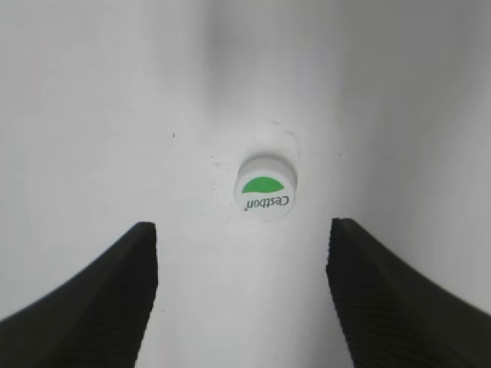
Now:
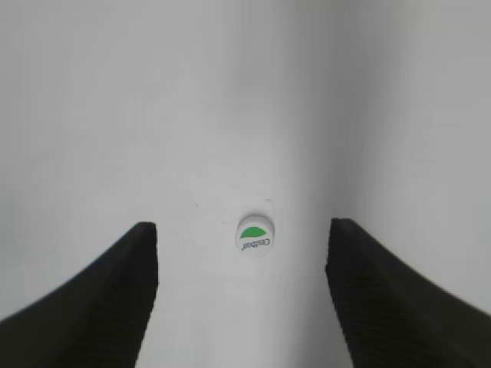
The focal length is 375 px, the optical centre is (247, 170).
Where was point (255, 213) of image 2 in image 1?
[268, 153]
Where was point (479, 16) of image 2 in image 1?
out of view
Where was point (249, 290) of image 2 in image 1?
[254, 261]
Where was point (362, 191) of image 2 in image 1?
[456, 124]
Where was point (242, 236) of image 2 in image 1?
[245, 190]
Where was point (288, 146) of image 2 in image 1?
[334, 39]
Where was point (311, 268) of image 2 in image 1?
hidden
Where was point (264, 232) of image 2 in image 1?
[280, 186]
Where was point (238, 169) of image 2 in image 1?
[241, 78]
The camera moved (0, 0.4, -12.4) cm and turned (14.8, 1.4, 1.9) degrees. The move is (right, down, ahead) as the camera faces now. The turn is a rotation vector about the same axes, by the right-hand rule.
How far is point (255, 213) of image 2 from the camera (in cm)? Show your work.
Match in image 1: (268, 153)
Lens distortion: small
Without the rotation = (268, 153) rotated by (-14.8, -1.4, -1.9) degrees = (260, 251)
Disparity in y = 251 - 213 = 38 px
Pixels from centre = 251 - 170 = 81 px
Depth = (focal length × move down - pixels from centre × move ahead) / disparity = (375 × 0.4 - 81 × (-12.4)) / 38 = (150 - (-1004.4)) / 38 = 1154.4 / 38 = 30.4 cm
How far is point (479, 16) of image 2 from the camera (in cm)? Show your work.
Match in image 1: out of view, so can't triangulate
Depth by eye ≈ 26.7 cm
